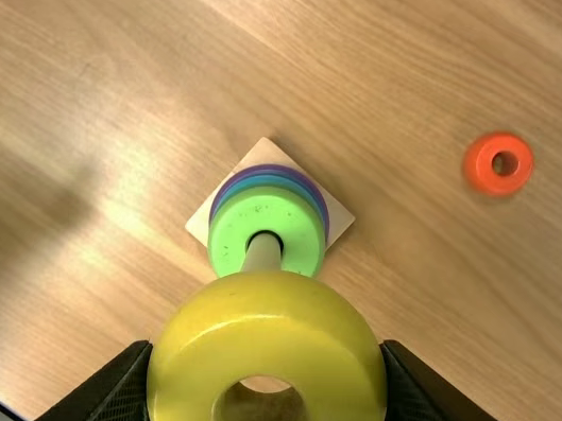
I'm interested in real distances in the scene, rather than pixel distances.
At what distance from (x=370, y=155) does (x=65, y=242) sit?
0.233 m

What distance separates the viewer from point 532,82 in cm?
29.1

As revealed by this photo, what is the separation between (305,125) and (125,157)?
132 mm

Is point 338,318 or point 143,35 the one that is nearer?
point 338,318

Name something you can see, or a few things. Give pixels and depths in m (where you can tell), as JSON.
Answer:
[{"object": "light green ring", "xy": [301, 231]}, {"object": "peg", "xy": [264, 256], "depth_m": 0.146}, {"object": "yellow ring", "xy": [270, 329]}]

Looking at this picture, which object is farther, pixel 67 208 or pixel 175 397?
pixel 67 208

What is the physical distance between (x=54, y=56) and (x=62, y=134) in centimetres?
5.5

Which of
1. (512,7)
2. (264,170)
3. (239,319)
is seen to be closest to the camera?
(239,319)

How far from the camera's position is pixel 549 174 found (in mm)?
297

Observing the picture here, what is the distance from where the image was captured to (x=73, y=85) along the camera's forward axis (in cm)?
29.1

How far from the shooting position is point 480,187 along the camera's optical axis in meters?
0.282

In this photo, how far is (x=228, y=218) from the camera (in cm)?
18.0

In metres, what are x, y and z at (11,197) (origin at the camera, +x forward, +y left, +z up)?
(0.298, 0.202, 0.010)

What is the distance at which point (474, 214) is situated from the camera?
11.80 inches

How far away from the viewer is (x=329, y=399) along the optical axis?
0.251 feet

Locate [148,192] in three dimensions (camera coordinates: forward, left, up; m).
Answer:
(0.298, 0.097, 0.013)

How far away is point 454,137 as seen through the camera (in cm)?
29.5

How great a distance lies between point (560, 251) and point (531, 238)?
2.3 centimetres
